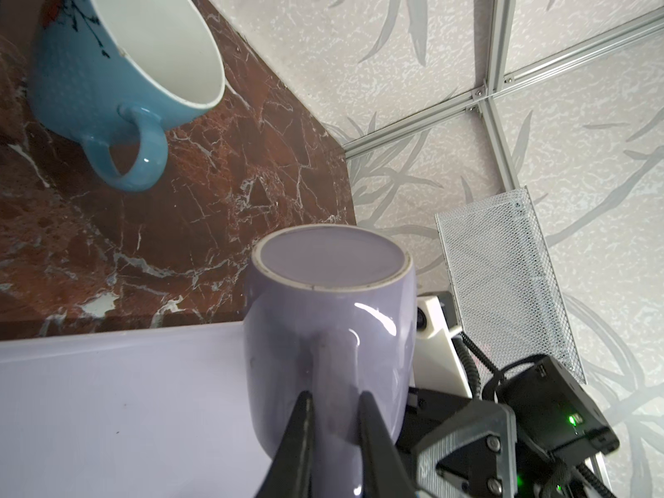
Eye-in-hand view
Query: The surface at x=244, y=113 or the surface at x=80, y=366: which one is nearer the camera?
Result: surface at x=80, y=366
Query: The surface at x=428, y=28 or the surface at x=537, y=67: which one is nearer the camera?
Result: surface at x=428, y=28
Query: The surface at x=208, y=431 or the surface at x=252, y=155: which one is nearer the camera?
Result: surface at x=208, y=431
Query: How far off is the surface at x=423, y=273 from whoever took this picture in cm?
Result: 71.0
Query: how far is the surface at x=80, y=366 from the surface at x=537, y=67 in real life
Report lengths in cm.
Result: 88.7
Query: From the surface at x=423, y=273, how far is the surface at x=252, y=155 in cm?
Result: 50.5
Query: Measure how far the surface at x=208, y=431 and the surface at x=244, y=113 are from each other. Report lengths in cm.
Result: 35.2
